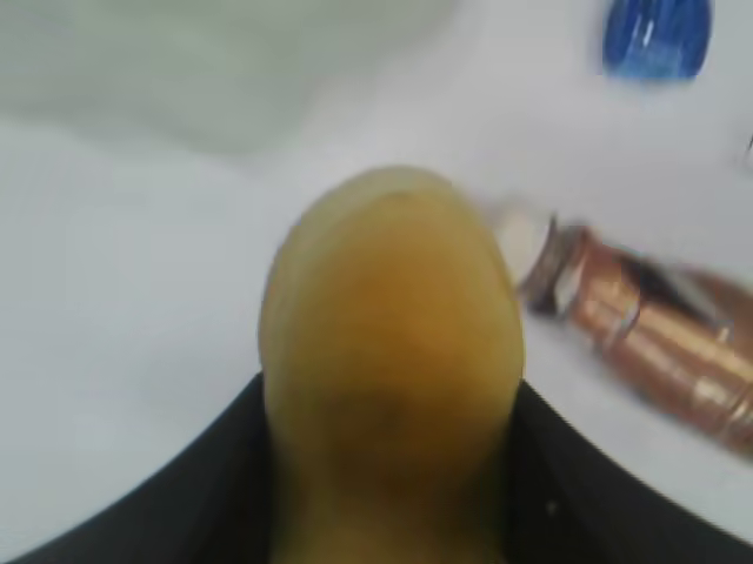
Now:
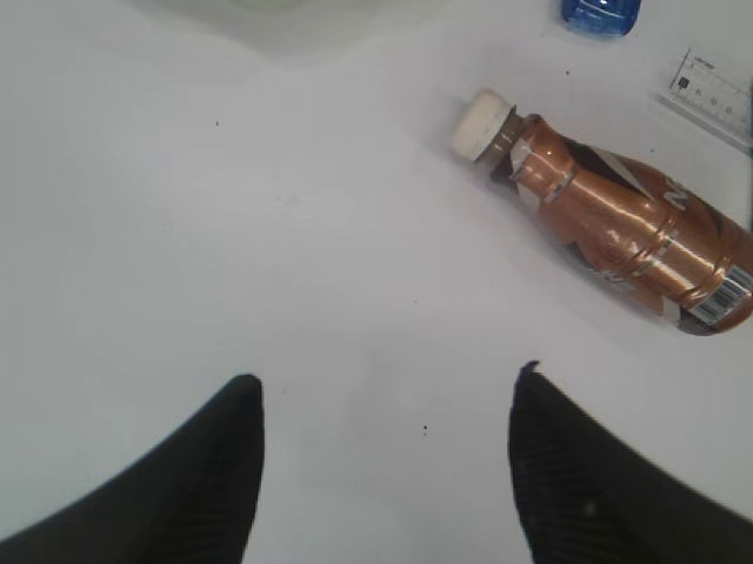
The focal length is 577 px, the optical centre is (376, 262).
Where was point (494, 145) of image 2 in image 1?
[536, 275]
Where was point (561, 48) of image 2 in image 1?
[604, 118]
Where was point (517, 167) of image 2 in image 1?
[565, 302]
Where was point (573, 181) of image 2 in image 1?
[640, 319]
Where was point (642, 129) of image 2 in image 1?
[712, 210]
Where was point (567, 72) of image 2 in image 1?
[613, 147]
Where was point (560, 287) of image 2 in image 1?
[621, 415]
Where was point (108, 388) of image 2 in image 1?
out of view
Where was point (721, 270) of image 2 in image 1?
out of view
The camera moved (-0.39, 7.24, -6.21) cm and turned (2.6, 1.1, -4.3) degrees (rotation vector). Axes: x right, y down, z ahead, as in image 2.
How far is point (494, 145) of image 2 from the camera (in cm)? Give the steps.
In image 1: (536, 275)
Lens distortion: small
Corrected for the turn = (536, 275) rotated by (-2.6, -1.1, 4.3) degrees = (522, 313)
Parallax in y = 313 - 145 = 168 px
Pixels from centre = 313 - 262 = 51 px
Depth = (focal length * move down - pixels from centre * move ahead) / parallax = (577 * 7.24 - 51 * (-6.21)) / 168 = (4177.48 - (-316.71)) / 168 = 4494.19 / 168 = 26.8 cm
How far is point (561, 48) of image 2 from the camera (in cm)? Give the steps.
In image 1: (604, 118)
Lens distortion: small
Corrected for the turn = (604, 118) rotated by (-2.6, -1.1, 4.3) degrees = (598, 163)
Parallax in y = 163 - 48 = 115 px
Pixels from centre = 163 - 262 = -99 px
Depth = (focal length * move down - pixels from centre * move ahead) / parallax = (577 * 7.24 - (-99) * (-6.21)) / 115 = (4177.48 - 614.79) / 115 = 3562.69 / 115 = 31.0 cm
